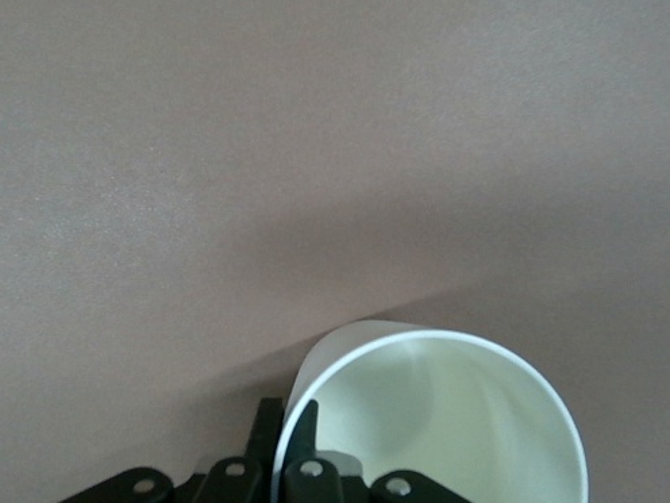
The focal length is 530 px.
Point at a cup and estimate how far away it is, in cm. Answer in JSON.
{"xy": [450, 448], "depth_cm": 19.1}
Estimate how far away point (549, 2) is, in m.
0.205
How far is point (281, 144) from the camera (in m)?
0.198
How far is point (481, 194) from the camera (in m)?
0.205
